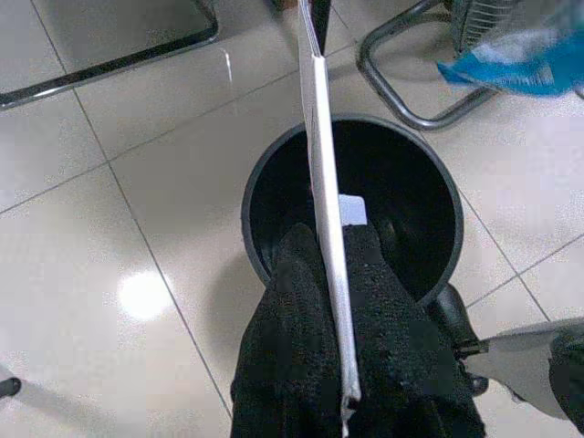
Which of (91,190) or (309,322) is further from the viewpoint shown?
(91,190)

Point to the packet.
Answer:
(325,219)

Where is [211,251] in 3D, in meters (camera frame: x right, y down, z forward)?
(-0.153, 0.057, 0.659)

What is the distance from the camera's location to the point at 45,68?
71.4 centimetres

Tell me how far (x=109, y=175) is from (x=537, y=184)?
83.1 cm

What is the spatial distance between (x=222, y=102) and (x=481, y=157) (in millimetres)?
522

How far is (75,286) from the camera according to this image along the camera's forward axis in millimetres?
638

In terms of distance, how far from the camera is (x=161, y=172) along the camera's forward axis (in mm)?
686

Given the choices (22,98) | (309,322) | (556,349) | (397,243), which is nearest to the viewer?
(309,322)

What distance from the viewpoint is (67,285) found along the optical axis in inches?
25.09

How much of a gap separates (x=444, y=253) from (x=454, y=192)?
0.075 metres

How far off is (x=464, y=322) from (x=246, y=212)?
457 millimetres

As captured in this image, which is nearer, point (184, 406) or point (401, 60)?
point (184, 406)

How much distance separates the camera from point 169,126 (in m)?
0.706

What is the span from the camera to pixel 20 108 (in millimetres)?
695

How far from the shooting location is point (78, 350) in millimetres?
616

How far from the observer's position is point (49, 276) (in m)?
0.639

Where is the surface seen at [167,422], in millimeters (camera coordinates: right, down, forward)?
(-213, 335, 601)
